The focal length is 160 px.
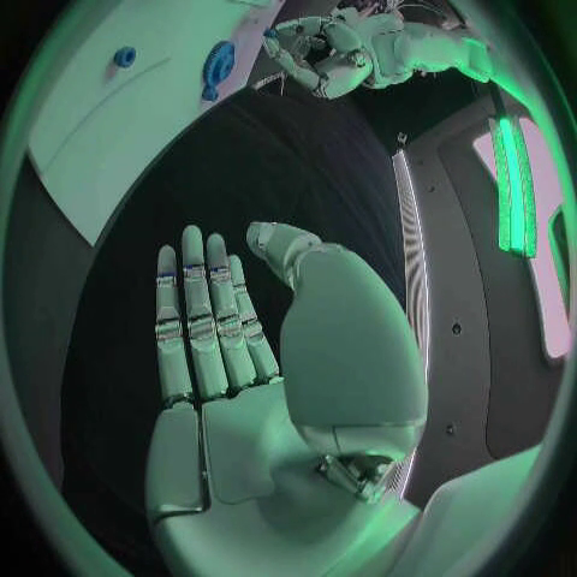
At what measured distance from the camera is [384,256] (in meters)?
1.23

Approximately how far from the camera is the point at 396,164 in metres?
2.01

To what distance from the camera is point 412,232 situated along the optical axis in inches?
64.28

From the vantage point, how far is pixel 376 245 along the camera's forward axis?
115.8cm

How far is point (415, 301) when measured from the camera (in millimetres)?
1421

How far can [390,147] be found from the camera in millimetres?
2015
